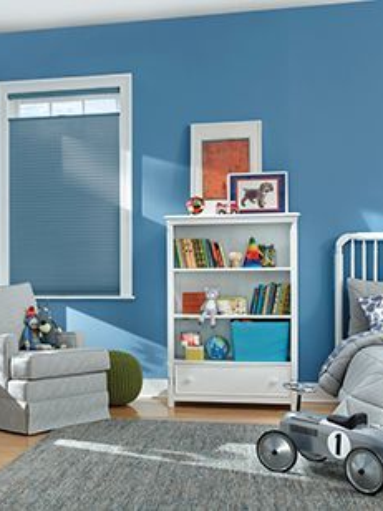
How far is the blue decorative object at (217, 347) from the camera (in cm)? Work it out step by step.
Opposite edges: (203, 346), (230, 346)
Actual size ≈ 17.8 cm
Apparent size = 230 - 203 = 27 px
Focal length ≈ 760 px
Depth = focal length · actual size / apparent size = 760 · 17.8 / 27 = 501.0 cm
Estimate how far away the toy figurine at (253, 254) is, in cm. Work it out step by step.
Opposite edges: (253, 237), (252, 267)
Actual size ≈ 20.2 cm
Apparent size = √((253 - 252)² + (267 - 237)²) = 30 px
Depth = focal length · actual size / apparent size = 760 · 20.2 / 30 = 511.7 cm
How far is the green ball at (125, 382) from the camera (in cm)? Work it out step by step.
Opposite edges: (123, 350), (123, 406)
Actual size ≈ 36.1 cm
Apparent size = 406 - 350 = 56 px
Depth = focal length · actual size / apparent size = 760 · 36.1 / 56 = 489.9 cm
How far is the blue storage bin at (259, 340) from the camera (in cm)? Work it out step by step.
Opposite edges: (230, 340), (289, 340)
Actual size ≈ 38.5 cm
Apparent size = 289 - 230 = 59 px
Depth = focal length · actual size / apparent size = 760 · 38.5 / 59 = 495.9 cm
